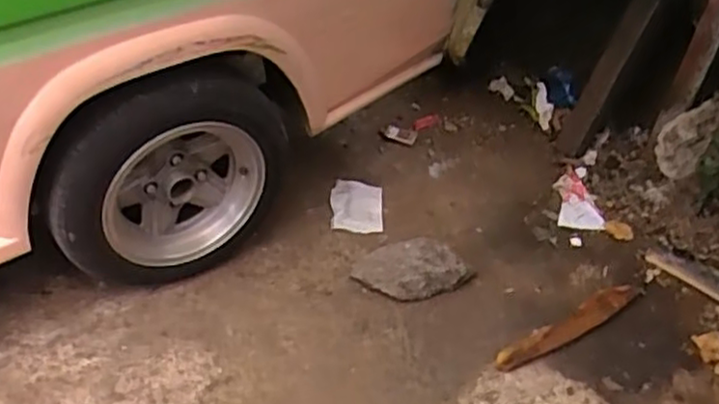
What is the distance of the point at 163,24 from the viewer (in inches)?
49.01

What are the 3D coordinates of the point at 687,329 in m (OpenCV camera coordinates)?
(0.734, 0.285, 1.565)

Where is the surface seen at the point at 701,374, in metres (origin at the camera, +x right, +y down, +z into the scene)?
(0.729, 0.369, 1.492)

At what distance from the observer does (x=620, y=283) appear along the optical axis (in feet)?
5.406

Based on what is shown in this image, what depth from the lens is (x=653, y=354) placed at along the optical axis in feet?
5.006

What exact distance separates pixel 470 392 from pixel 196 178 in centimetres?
72.4

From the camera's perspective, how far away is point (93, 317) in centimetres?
149.3

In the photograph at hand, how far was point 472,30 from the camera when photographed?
217.7 cm

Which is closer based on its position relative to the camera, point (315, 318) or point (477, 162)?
point (315, 318)

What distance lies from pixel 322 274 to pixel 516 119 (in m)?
0.881

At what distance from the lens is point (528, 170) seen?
78.33 inches

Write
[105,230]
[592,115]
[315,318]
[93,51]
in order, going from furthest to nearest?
[592,115], [315,318], [105,230], [93,51]

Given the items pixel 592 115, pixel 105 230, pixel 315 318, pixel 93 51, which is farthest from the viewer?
pixel 592 115

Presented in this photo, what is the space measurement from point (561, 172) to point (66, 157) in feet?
4.243

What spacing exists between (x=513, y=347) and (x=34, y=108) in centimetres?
104.4

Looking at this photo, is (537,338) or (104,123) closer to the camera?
(104,123)

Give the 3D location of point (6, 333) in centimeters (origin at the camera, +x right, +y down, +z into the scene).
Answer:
(-71.9, 26.7, 144.7)

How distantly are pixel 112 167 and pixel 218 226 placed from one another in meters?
0.313

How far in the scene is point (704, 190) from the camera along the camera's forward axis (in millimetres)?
1677

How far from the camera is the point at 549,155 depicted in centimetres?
201.0

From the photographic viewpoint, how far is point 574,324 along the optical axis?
156.4cm

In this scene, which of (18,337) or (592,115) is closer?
(18,337)

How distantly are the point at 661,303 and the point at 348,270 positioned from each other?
725 millimetres
